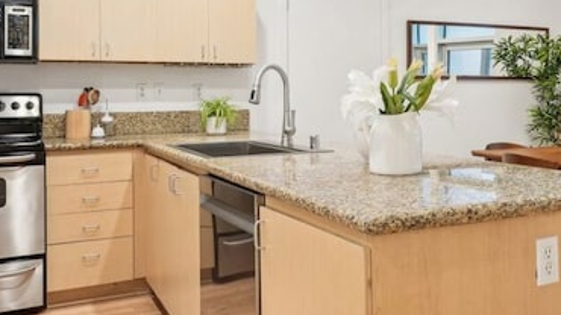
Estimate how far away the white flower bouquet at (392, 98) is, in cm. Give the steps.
Edge pixels: (340, 100), (455, 81)
Real size ≈ 34.3 cm
Size in the image = √((455 − 340)² + (100 − 81)²) = 117 px
Focal length ≈ 590 px
Distance from the camera = focal length × real size / size in the image = 590 × 34.3 / 117 = 173.0 cm
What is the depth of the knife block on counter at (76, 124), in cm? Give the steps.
Edge pixels: (77, 107), (77, 140)
Real size ≈ 21.1 cm
Size in the image = 140 − 107 = 33 px
Distance from the camera = focal length × real size / size in the image = 590 × 21.1 / 33 = 377.2 cm
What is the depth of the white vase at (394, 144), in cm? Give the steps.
Edge pixels: (394, 114), (394, 175)
Real size ≈ 18.4 cm
Size in the image = 175 − 114 = 61 px
Distance from the camera = focal length × real size / size in the image = 590 × 18.4 / 61 = 178.0 cm
